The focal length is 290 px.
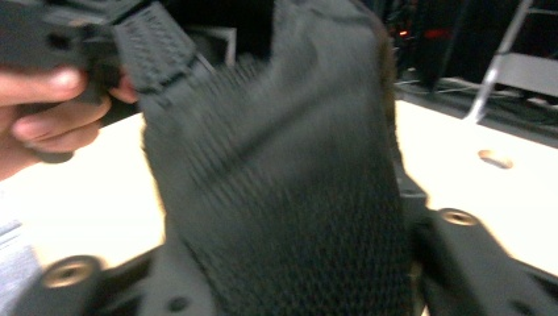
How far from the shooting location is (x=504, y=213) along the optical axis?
0.348 meters

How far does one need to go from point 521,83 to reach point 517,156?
1334mm

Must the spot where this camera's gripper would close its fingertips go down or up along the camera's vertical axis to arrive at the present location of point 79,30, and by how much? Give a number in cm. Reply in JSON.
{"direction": "up", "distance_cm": 6.1}

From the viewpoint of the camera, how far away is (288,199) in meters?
0.061

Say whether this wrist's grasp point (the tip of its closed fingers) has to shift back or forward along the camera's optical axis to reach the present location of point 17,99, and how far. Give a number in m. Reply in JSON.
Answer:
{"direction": "forward", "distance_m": 0.030}

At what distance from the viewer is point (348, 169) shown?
65 millimetres

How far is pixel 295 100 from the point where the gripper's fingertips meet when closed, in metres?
0.042

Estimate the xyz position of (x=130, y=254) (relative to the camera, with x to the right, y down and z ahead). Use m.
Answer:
(-0.163, 0.107, 0.313)

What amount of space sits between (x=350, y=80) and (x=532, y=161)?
0.498m

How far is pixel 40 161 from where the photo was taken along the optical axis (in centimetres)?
19.3

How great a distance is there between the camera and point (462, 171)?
409 millimetres

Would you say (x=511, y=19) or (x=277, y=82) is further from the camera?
(x=511, y=19)

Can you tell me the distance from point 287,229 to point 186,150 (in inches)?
1.14

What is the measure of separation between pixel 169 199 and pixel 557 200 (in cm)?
48.5

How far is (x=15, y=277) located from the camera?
294 mm

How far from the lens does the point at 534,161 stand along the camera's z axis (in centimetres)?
42.4

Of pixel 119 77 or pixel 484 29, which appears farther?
pixel 484 29

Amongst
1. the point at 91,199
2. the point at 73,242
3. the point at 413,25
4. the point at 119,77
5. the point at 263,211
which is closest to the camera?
the point at 263,211

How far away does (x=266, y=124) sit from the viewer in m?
0.071

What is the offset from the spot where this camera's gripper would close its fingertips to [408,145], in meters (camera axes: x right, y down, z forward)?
(0.202, -0.026, 0.350)

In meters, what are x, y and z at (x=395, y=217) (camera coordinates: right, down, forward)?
(0.027, 0.014, 0.067)

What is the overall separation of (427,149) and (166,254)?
1.542 ft

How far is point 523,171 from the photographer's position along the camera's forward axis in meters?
0.406

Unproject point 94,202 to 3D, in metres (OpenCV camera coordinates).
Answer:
(-0.245, 0.059, 0.377)

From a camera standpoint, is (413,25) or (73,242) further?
(413,25)

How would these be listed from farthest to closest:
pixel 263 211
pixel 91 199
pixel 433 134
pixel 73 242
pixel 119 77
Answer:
pixel 433 134
pixel 91 199
pixel 73 242
pixel 119 77
pixel 263 211
